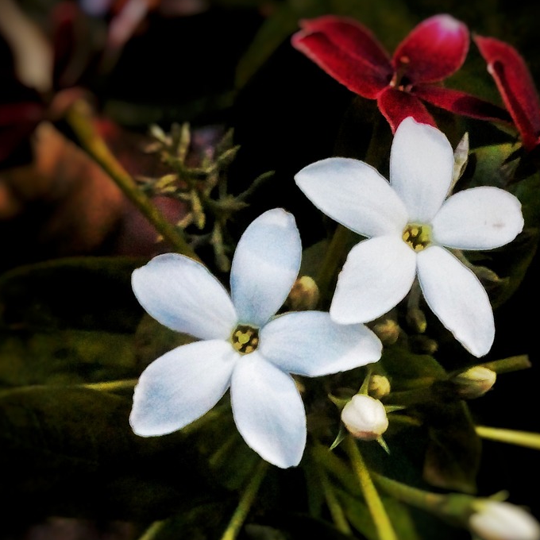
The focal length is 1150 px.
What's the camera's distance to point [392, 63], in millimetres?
172 mm
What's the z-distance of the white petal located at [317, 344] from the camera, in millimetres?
163 mm
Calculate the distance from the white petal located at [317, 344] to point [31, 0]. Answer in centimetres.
11.3 cm
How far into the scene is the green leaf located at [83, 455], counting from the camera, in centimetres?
18.6 cm
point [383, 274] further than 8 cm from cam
yes
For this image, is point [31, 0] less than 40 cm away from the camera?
yes
